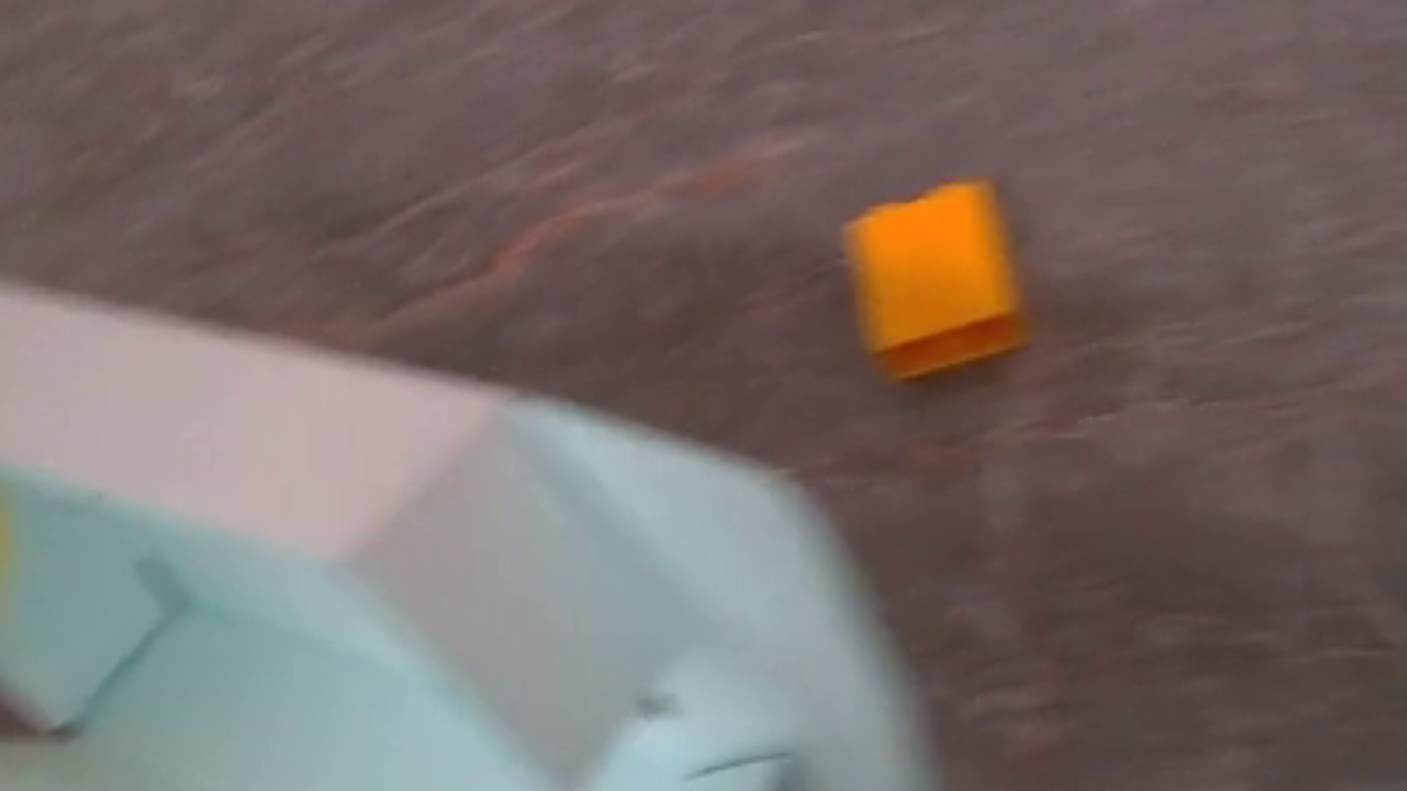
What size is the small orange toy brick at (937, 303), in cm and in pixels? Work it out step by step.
True span ≈ 4.1 cm
Edges: (913, 204), (953, 364)
Span in the image = √((953 − 913)² + (364 − 204)²) = 165 px
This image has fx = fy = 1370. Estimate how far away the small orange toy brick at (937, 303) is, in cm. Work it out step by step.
Distance = focal length × true span / span in the image = 1370 × 4.1 / 165 = 34.0 cm
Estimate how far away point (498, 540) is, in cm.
18.6
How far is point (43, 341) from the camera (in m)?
0.22
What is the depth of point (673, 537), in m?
0.20
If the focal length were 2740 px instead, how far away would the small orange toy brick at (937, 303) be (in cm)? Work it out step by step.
Distance = focal length × true span / span in the image = 2740 × 4.1 / 165 = 68.1 cm
